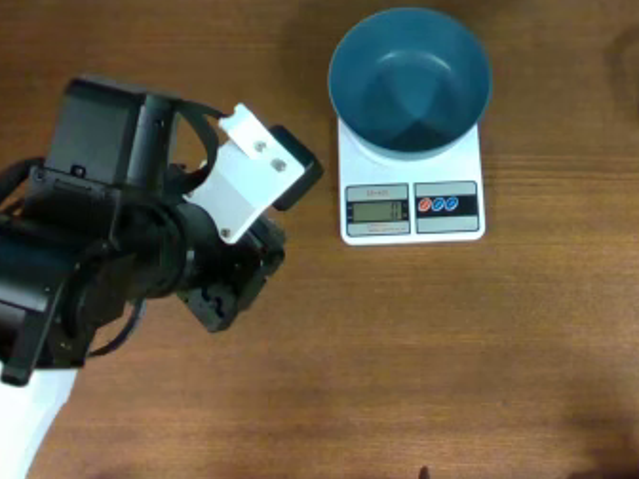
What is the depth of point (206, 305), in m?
0.561
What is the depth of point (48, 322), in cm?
39.0
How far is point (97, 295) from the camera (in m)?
0.420
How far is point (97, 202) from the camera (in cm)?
45.1
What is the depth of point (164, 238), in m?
0.509
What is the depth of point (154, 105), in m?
0.473
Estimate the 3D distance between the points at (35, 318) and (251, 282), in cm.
17.1
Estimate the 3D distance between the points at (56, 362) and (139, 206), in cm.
13.3
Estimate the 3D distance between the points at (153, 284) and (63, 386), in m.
0.097
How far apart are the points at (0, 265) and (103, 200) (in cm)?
6.7
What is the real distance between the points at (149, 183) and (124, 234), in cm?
3.2
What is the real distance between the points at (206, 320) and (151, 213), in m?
0.084
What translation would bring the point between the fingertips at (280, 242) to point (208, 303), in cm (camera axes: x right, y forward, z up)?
-3.5, -9.5, -2.9
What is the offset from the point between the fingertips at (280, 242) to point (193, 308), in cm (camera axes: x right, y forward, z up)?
-4.6, -8.9, -3.4
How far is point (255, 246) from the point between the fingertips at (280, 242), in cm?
10.6
